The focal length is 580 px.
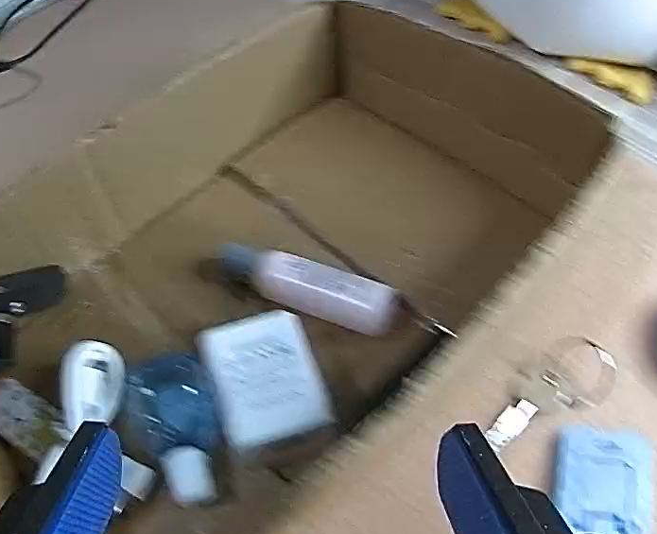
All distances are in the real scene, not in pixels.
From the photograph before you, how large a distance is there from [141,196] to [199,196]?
0.030 metres

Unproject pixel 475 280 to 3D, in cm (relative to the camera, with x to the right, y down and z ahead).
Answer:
(6.0, 0.5, 23.4)

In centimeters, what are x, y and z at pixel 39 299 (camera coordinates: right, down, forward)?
(-12.3, 1.3, 22.8)

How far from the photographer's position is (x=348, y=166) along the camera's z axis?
280mm

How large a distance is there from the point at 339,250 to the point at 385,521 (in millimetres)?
114

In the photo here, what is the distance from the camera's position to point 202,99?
0.258 meters

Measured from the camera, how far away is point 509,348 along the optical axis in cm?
22.3

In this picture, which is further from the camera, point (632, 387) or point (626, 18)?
point (626, 18)

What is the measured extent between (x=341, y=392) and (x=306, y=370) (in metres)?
0.025

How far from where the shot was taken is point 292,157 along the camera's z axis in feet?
0.942

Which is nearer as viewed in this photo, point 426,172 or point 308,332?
point 308,332

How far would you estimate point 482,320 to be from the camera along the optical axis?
157 mm

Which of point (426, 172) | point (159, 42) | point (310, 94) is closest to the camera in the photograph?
point (426, 172)

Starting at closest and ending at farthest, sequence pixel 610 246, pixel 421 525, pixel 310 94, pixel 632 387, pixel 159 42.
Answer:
pixel 421 525, pixel 632 387, pixel 610 246, pixel 310 94, pixel 159 42

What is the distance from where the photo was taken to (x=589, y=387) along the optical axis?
21.0 cm

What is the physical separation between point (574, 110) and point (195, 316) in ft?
0.581

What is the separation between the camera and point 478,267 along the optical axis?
0.238m

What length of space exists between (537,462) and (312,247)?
0.425 feet

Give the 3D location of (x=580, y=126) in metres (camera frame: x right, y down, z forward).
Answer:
(0.103, -0.057, 0.216)

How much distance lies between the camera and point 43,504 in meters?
0.080

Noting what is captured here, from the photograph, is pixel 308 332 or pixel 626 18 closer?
pixel 308 332

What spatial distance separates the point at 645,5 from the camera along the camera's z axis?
27.1 cm

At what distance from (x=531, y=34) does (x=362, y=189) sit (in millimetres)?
167
